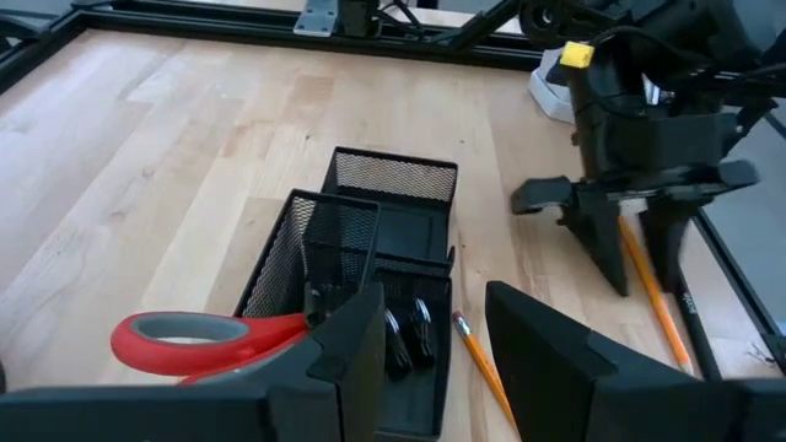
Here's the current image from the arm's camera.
Query: Seen from the camera, to align the gripper with the red-handled scissors located at column 247, row 339, should I move the gripper left or right? Return JSON.
Result: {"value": "left"}
Query: Suppose a fan blew on the red-handled scissors located at column 247, row 339 from the side that faces the centre of the picture. Which way would it get pushed, right or left? Return JSON.
Result: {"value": "left"}
Query: Reading the picture as a north-up map, is the pencil located at column 640, row 259 further north than the red-handled scissors located at column 247, row 339? Return JSON.
Result: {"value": "yes"}
